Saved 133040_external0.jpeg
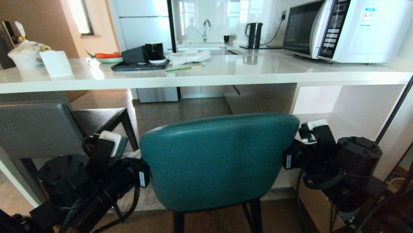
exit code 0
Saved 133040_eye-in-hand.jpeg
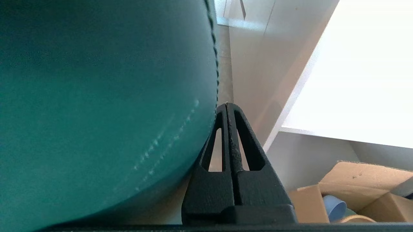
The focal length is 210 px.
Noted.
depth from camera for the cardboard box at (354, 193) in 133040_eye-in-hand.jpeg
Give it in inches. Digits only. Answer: 29
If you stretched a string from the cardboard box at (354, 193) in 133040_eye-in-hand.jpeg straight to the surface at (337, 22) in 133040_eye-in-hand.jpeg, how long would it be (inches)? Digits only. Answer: 26
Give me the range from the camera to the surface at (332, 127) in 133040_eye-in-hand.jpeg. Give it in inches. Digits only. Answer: 22
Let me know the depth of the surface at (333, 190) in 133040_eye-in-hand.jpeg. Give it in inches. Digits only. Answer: 29
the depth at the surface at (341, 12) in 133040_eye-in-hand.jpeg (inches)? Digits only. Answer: 13
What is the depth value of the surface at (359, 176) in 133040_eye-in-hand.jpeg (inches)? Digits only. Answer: 26
